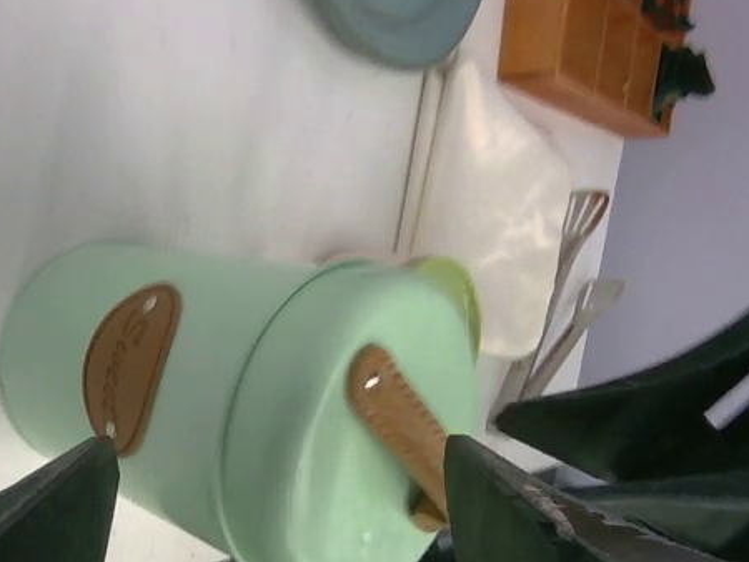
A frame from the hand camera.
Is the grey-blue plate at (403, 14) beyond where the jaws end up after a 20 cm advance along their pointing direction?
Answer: yes
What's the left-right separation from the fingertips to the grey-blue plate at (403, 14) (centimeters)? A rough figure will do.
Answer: 8 cm right
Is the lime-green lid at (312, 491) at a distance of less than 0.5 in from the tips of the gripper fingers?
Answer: no
